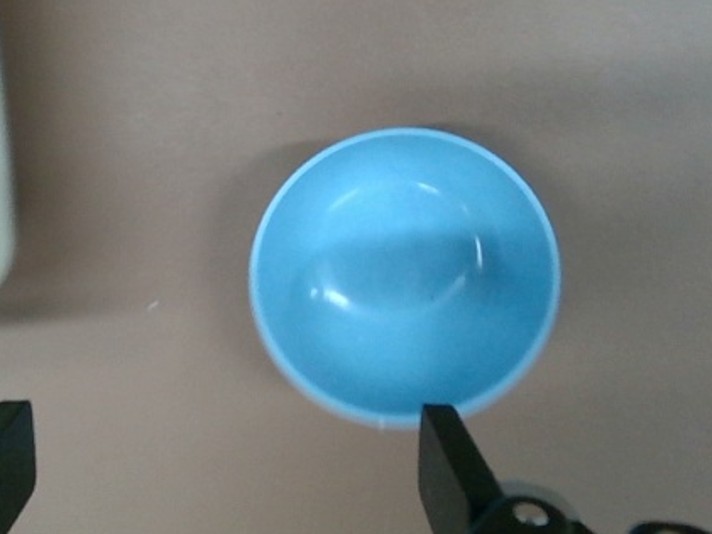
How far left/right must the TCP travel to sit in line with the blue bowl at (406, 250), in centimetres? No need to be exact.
right 8 cm
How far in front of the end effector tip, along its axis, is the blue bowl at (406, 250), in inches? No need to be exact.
roughly 7 in
